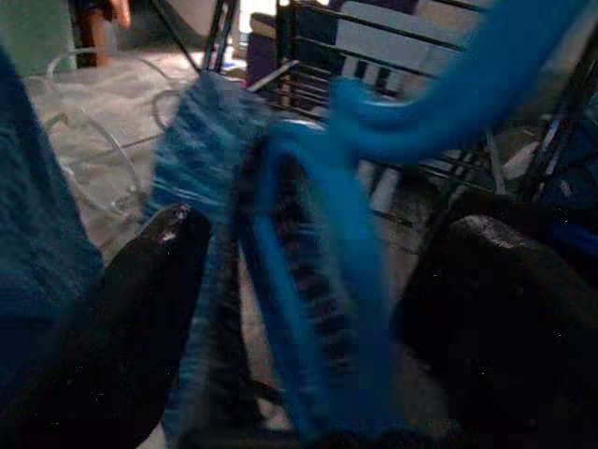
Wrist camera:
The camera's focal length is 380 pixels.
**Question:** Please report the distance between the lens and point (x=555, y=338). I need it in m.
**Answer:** About 0.064 m

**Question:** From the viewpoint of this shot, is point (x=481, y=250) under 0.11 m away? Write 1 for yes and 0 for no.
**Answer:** 1

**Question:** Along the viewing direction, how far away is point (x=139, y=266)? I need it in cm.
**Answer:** About 6.7 cm

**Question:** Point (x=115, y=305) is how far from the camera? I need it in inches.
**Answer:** About 2.3 in

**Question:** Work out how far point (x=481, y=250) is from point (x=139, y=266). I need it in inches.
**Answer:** About 2.8 in

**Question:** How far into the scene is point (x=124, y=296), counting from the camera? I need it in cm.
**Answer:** About 6.1 cm

